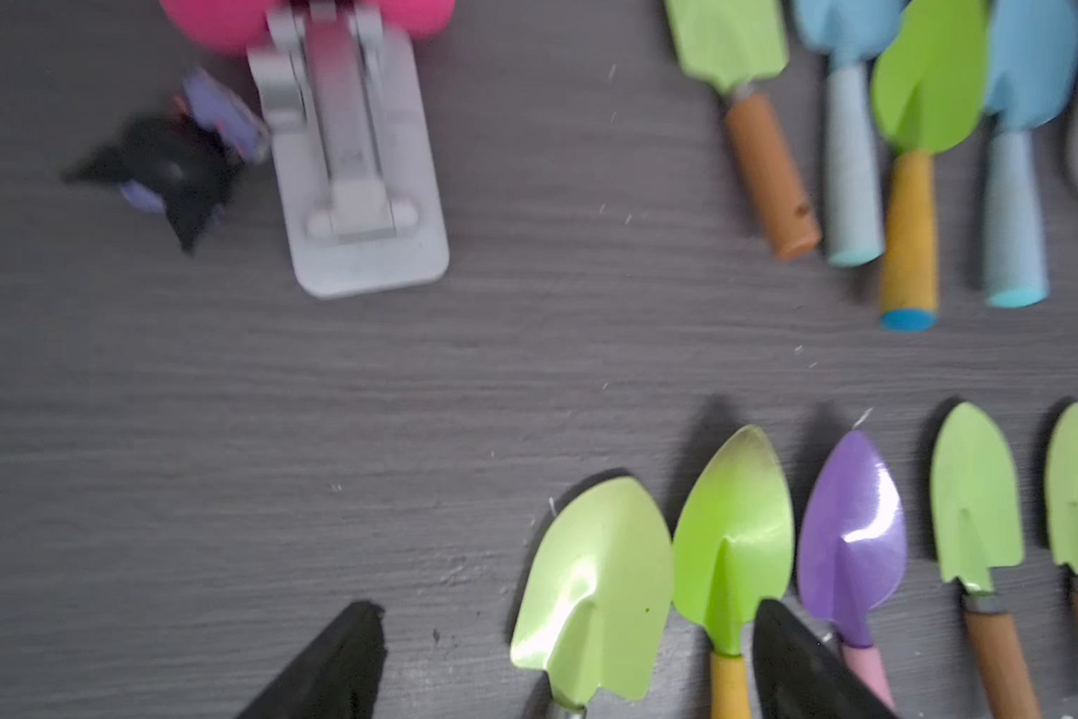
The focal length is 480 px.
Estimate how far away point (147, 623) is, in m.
0.19
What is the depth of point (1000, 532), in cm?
28.4
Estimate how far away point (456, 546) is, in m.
0.22
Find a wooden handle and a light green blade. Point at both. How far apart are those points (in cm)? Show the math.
Wooden handle: pixel (772, 179), depth ≈ 23.4 cm
Light green blade: pixel (602, 575), depth ≈ 23.1 cm
Difference across the image ≈ 19.9 cm
Depth difference = 23.4 − 23.1 = 0.3 cm
Distance = √(difference across the image² + depth difference²) = √(19.9² + 0.3²) = 19.9 cm
